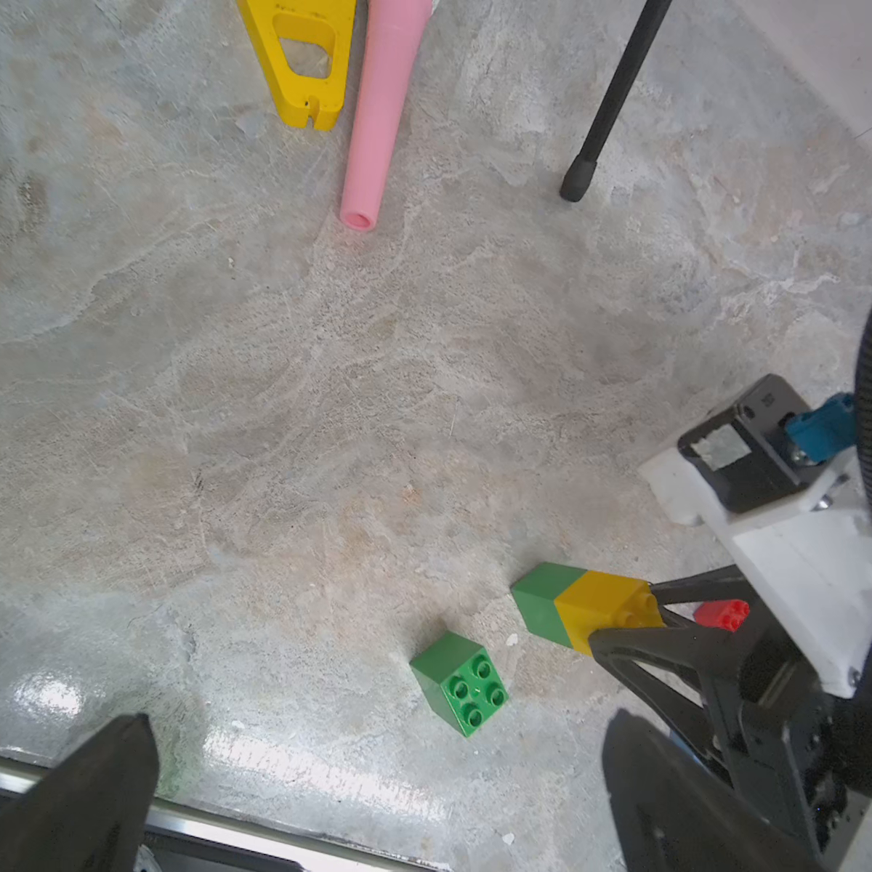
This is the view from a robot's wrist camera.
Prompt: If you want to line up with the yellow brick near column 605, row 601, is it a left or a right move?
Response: Right.

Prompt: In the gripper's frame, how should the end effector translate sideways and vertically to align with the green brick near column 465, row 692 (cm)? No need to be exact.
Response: 4 cm right, 12 cm down.

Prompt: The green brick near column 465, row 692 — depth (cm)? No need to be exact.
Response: 25 cm.

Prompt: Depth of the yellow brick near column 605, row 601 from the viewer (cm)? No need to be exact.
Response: 25 cm.

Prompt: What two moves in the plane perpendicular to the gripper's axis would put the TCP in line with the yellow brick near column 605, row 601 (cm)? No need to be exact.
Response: 12 cm right, 9 cm down.

